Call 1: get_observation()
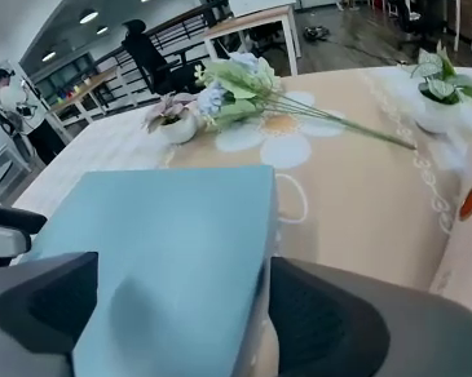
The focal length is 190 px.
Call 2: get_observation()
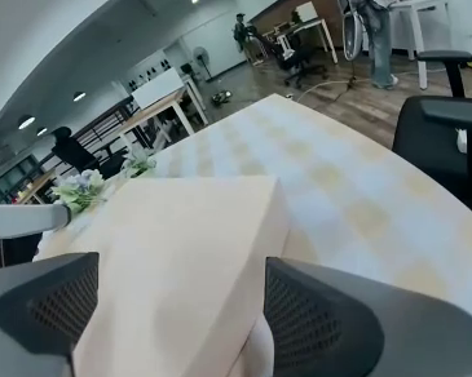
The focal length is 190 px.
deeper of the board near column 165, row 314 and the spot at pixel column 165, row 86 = The spot at pixel column 165, row 86
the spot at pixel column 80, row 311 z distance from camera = 61 mm
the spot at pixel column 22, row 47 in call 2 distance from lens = 1142 mm
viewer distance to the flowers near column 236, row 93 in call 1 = 249 mm
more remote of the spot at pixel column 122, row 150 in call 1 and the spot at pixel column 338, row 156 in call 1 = The spot at pixel column 122, row 150 in call 1
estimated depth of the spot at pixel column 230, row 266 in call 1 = 107 mm
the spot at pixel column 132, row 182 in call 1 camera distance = 172 mm
